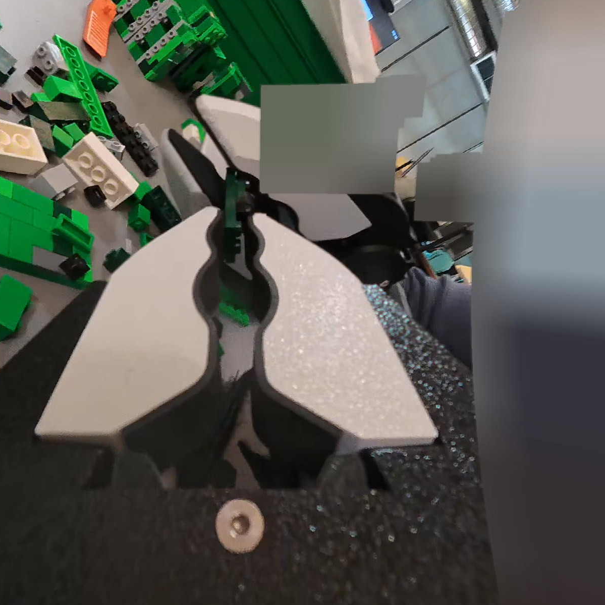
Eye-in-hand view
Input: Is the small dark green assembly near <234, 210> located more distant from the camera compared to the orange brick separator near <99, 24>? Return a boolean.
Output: false
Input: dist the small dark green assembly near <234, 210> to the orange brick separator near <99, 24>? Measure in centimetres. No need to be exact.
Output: Roughly 22 centimetres.
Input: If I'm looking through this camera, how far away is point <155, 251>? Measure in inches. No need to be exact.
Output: Around 4 inches.
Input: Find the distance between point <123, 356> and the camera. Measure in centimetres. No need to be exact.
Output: Roughly 7 centimetres from the viewpoint.
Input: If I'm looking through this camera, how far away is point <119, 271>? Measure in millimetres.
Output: The camera is 92 millimetres from point <119, 271>.
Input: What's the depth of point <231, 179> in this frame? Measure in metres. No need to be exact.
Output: Somewhere near 0.13 metres.
